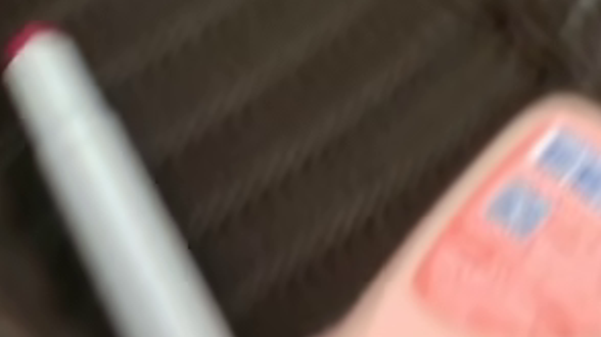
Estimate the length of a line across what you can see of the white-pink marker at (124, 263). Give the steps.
True size ≈ 2.0 cm
Opposite edges: (90, 280), (180, 236)
Size in pixels = √((180 − 90)² + (280 − 236)²) = 100 px
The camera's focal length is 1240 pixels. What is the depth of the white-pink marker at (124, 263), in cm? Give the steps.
Depth = focal length × true size ÷ size in pixels = 1240 × 2.0 ÷ 100 = 24.8 cm
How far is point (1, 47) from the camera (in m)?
0.29
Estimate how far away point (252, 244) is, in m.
0.28
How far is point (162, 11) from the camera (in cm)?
29.6
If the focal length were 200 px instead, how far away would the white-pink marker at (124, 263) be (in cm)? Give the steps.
Depth = focal length × true size ÷ size in pixels = 200 × 2.0 ÷ 100 = 4.0 cm
